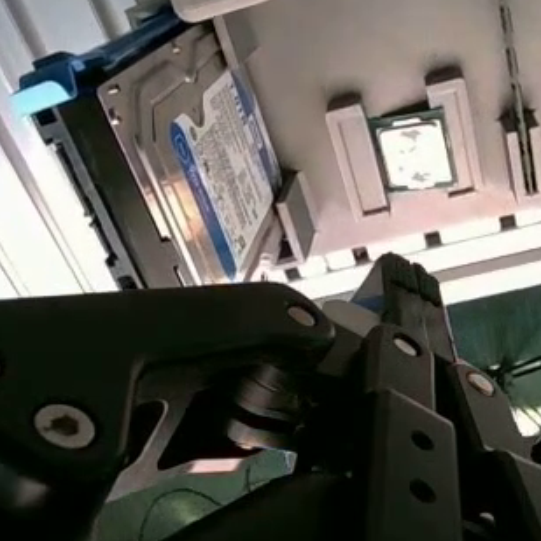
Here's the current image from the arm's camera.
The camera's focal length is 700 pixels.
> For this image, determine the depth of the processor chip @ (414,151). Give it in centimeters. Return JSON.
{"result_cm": 32.8}
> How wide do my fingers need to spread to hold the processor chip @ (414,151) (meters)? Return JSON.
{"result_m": 0.033}
